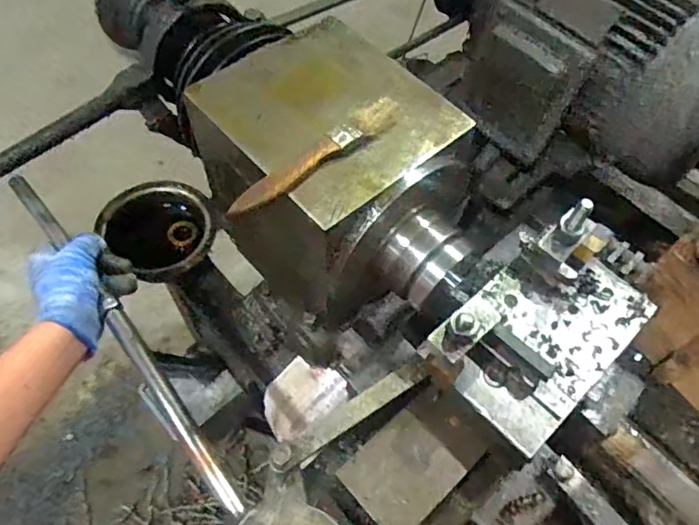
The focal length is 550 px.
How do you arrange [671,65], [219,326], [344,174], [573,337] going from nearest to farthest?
[344,174]
[573,337]
[671,65]
[219,326]

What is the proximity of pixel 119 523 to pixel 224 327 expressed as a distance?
75.0cm

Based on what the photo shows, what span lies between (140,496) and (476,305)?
3.578ft

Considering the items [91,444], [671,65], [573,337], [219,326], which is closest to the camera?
[573,337]

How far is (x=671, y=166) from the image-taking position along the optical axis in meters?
0.553

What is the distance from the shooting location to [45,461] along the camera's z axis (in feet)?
4.046

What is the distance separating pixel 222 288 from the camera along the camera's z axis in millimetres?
694

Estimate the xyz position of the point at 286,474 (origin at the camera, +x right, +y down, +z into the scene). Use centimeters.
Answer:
(-4.5, 15.4, 40.7)

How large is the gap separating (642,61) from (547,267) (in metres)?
0.248

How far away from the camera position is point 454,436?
1.418ft

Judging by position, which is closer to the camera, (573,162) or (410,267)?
(410,267)

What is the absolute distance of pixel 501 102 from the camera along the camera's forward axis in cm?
58.7

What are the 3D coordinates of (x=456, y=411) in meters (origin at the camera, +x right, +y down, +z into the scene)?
(0.087, 0.120, 0.442)

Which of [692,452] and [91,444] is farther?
[91,444]

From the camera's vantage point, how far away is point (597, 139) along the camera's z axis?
1.934 ft

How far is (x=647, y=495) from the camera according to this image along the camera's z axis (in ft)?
1.535

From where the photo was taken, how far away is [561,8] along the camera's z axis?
563mm

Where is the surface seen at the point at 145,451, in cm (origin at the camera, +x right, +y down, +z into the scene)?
(-45.7, 42.4, 126.8)

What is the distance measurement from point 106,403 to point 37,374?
0.981m

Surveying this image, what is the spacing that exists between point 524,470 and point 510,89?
1.239 feet

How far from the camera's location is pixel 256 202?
1.194 feet

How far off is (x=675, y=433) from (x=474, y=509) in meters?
0.330

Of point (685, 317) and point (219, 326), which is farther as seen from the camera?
point (219, 326)
